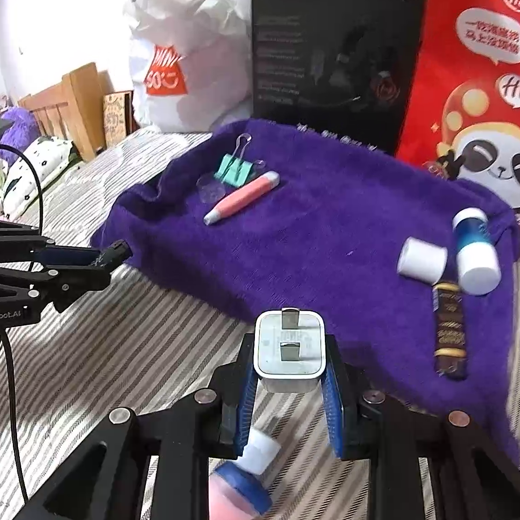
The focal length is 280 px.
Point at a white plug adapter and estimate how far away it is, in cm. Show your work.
Pixel: (289, 363)
Edge pixels: (253, 350), (325, 350)
Apparent size = 325 - 253 = 72 px
Physical size: about 2.6 cm
Depth = focal length * physical size / apparent size = 280 * 2.6 / 72 = 10.1 cm
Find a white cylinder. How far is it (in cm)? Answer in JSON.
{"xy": [422, 262], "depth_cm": 19.0}
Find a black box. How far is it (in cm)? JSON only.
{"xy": [335, 41], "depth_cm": 23.4}
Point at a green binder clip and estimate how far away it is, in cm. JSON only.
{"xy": [233, 172], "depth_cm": 28.1}
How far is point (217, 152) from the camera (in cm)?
29.3
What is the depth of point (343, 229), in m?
0.240
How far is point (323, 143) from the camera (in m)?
0.289
